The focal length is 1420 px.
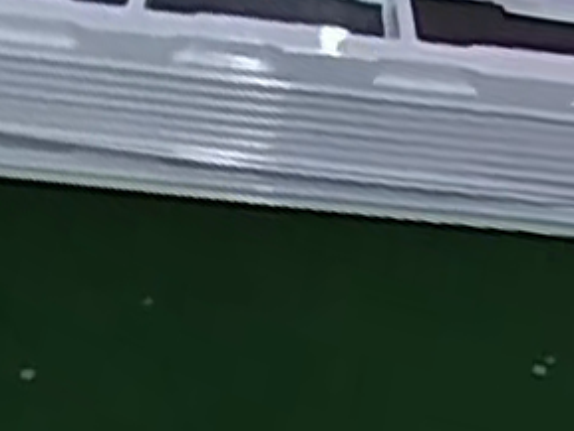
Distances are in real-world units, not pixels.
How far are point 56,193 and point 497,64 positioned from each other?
155 millimetres

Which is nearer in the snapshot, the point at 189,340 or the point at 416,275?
the point at 189,340

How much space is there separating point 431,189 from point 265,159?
0.058 m

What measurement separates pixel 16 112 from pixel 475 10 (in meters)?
0.181

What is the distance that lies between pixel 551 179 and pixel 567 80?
0.036 m

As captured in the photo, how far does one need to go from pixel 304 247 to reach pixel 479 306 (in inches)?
2.69

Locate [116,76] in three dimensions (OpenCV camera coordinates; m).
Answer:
(-0.057, -0.046, 0.473)

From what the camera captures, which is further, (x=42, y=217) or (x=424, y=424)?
(x=42, y=217)

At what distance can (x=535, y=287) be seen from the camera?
0.469 meters

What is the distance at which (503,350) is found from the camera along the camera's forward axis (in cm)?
42.8

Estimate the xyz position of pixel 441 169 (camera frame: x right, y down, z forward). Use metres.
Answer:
(0.053, -0.015, 0.486)

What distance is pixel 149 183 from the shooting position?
1.612ft

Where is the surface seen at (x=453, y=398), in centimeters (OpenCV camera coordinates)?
(4.9, 5.4, 41.7)

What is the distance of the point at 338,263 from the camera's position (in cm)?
47.7

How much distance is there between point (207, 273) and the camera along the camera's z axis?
1.516 feet

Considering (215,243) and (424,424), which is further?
(215,243)

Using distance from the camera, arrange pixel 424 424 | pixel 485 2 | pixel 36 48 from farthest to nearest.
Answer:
pixel 485 2, pixel 36 48, pixel 424 424

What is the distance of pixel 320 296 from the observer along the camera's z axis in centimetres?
45.5

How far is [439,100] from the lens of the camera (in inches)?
18.68

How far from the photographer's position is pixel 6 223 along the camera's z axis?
1.525 feet

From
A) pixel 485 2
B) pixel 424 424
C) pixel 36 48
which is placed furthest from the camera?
pixel 485 2

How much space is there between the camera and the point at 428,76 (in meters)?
0.471

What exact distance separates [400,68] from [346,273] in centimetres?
6.9
